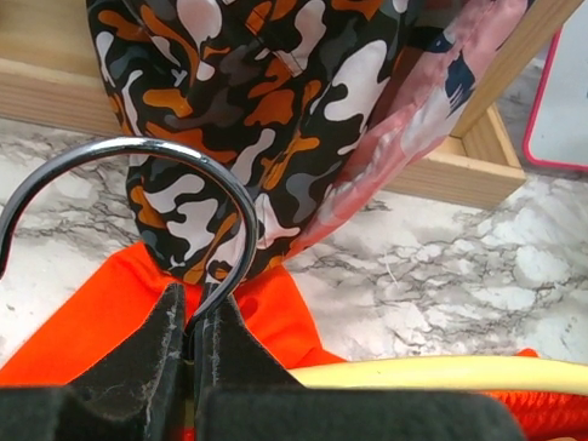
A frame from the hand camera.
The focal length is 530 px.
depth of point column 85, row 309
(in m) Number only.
0.355

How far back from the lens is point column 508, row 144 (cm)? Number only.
58.1

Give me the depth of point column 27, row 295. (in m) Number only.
0.347

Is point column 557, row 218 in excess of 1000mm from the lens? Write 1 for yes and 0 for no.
0

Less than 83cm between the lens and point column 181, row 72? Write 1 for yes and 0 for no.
1

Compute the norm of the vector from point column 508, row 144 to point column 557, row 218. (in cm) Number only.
11.7

